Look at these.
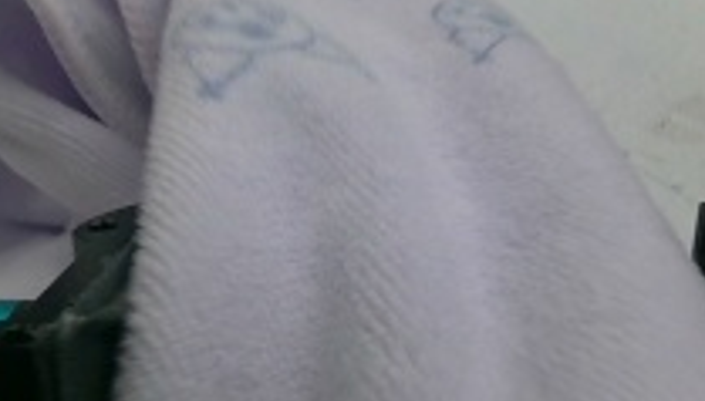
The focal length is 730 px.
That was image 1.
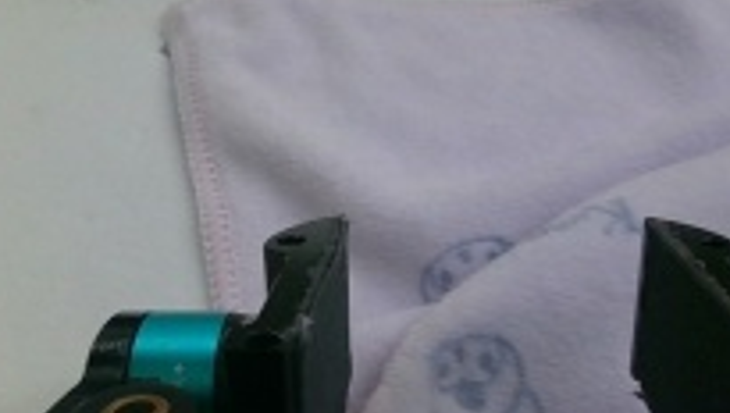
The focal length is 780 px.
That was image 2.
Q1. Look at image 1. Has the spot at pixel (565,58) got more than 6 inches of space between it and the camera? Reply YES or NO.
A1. YES

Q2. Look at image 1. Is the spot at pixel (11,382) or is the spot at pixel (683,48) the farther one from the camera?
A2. the spot at pixel (683,48)

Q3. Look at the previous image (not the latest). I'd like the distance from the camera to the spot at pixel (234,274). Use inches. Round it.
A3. 3 inches

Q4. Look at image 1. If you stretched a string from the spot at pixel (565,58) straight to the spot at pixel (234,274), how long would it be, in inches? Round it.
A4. 11 inches

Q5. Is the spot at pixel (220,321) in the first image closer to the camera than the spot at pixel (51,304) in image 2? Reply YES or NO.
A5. YES

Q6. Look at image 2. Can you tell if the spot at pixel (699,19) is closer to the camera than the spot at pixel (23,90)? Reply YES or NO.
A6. NO

